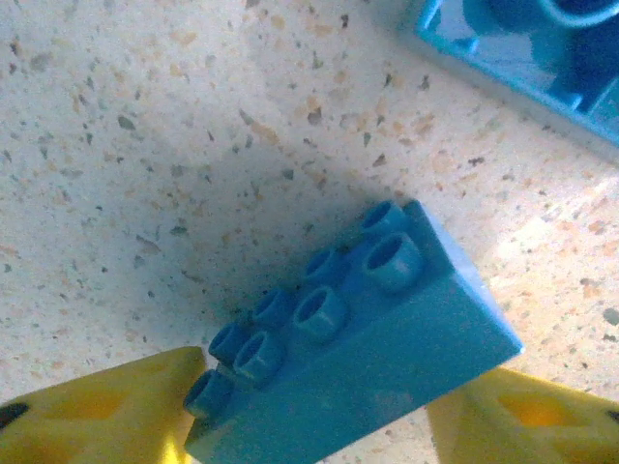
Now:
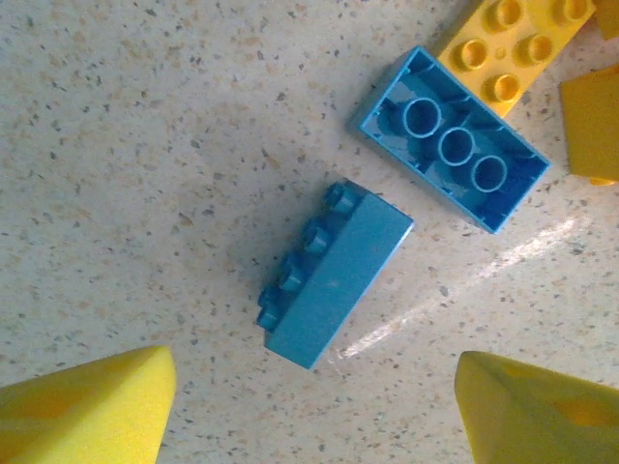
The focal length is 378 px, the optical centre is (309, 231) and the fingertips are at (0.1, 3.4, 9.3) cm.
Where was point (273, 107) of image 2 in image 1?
[242, 25]
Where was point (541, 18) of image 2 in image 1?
out of view
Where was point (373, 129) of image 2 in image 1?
[455, 28]
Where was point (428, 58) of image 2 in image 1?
out of view
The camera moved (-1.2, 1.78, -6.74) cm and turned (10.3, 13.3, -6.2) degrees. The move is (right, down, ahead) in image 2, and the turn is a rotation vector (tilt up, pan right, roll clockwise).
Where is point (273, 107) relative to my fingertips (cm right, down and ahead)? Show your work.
Match in image 1: (242, 25)
Lens distortion: small
With the camera's turn undone = (242, 25) rotated by (-10.3, -13.3, 6.2) degrees = (175, 86)
Disparity in x = 175 - 273 = -98 px
Pixels from centre = 175 - 309 = -134 px
Depth = (focal length * move right - pixels from centre * move ahead) / disparity = (378 * (-1.2) - (-134) * (-6.74)) / (-98) = (-453.6 - 903.16) / (-98) = -1356.76 / (-98) = 13.8 cm
Right of the camera = (x - centre x) * depth / focal length = (273 - 309) * 13.8 / 378 = -1.3 cm
Down from the camera = (y - centre y) * depth / focal length = (107 - 231) * 13.8 / 378 = -4.5 cm
From the fingertips = (right, down, depth) - fingertips = (-1.3, -4.5, 13.8) - (0.1, 3.4, 9.3) = (-1.4, -7.9, 4.5) cm
Between the fingers? no
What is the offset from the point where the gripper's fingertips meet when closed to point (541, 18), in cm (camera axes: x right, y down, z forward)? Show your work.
Match in image 1: out of view, so can't triangulate
Depth by eye ~ 12.1 cm
Right of the camera = (x - centre x) * depth / focal length = (541 - 309) * 12.1 / 378 = 7.4 cm
Down from the camera = (y - centre y) * depth / focal length = (18 - 231) * 12.1 / 378 = -6.8 cm
From the fingertips = (right, down, depth) - fingertips = (7.4, -6.8, 12.1) - (0.1, 3.4, 9.3) = (7.3, -10.2, 2.8) cm
Between the fingers? no
